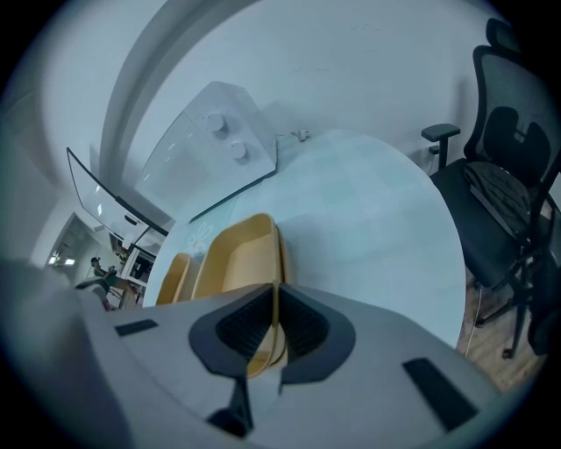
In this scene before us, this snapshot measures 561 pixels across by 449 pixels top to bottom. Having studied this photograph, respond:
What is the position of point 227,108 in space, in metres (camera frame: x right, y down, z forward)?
(-0.103, -0.222, 0.203)

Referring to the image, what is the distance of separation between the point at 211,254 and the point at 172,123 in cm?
30.4

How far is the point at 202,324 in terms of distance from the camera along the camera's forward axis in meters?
0.048

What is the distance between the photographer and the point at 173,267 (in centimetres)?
27.4

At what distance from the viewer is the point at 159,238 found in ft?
5.411

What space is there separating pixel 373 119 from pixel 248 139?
0.594m

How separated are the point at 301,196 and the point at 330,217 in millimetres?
78

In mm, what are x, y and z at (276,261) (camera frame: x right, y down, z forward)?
(-3, 38, 119)

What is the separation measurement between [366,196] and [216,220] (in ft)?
1.220

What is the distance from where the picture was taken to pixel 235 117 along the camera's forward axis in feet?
0.717

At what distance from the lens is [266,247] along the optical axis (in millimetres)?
172

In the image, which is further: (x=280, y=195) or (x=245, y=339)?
(x=280, y=195)

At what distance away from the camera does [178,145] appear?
0.246m

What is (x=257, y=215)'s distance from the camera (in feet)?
0.561

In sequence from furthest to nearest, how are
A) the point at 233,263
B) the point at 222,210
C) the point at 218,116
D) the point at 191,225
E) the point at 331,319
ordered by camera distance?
the point at 191,225
the point at 222,210
the point at 218,116
the point at 233,263
the point at 331,319

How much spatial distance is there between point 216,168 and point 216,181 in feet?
0.129

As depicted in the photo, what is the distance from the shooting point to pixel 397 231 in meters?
0.124

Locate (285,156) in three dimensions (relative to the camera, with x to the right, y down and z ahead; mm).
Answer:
(17, -197, 379)

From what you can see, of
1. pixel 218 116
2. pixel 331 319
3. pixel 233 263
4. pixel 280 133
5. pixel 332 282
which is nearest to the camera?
pixel 331 319

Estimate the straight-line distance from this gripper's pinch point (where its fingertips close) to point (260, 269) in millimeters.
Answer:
56

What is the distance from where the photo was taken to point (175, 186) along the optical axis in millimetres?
334

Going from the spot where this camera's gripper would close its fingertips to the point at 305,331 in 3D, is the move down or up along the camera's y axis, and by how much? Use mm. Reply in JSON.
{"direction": "down", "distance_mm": 18}

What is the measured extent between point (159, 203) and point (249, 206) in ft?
1.200

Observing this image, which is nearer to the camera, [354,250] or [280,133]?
[354,250]

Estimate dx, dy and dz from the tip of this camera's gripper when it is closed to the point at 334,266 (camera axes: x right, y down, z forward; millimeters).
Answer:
(71, 0, 37)

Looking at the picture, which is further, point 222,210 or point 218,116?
point 222,210

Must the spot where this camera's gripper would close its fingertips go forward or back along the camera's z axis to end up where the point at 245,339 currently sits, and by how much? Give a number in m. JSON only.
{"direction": "back", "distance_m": 0.040}
